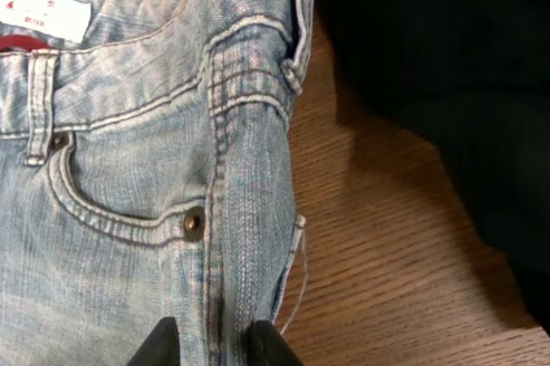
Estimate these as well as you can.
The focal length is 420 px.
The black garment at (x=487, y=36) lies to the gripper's right.
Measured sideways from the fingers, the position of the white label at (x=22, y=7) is 9.3 cm left.
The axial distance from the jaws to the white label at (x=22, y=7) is 13.8 cm.
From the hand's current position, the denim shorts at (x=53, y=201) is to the left.
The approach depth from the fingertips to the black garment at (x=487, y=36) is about 7.5 cm.
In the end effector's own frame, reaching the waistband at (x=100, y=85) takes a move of 5.4 cm left, 3.4 cm up and 11.4 cm forward.
